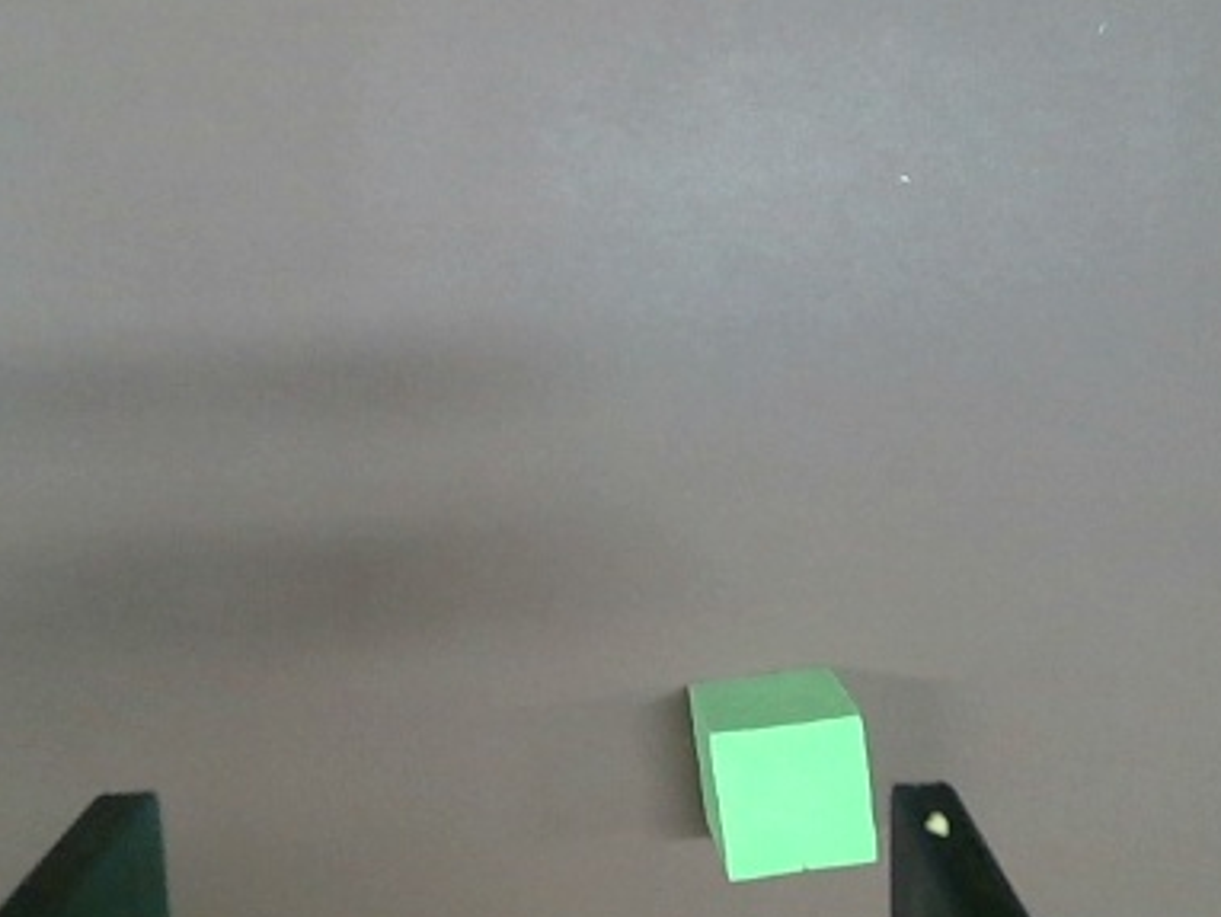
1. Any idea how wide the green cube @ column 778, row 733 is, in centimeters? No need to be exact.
About 6 cm across.
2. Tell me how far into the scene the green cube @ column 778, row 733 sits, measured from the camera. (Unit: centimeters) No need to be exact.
The camera is 47 cm from the green cube @ column 778, row 733.
